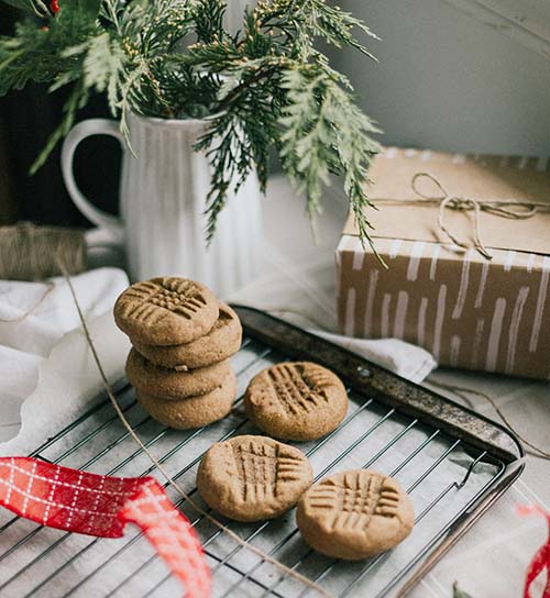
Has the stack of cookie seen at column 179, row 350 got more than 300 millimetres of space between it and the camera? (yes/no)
Yes.
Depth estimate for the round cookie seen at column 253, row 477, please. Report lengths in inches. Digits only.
28.7
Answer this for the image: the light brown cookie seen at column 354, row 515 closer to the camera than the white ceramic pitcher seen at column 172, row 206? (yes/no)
Yes.
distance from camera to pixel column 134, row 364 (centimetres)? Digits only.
77.7
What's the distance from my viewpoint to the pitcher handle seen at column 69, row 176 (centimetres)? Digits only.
88.9
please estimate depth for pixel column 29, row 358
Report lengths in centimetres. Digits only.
82.1
